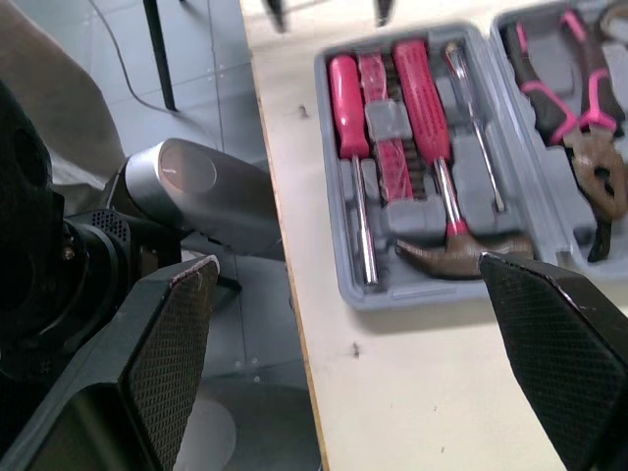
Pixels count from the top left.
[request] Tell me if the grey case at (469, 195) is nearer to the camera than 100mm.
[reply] Nope
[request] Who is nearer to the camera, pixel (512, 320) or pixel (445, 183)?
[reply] Pixel (512, 320)
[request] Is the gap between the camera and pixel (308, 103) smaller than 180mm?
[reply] Nope
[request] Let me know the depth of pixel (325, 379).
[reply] 224mm
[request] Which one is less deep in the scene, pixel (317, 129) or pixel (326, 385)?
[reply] Pixel (326, 385)
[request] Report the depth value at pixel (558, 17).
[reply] 270mm
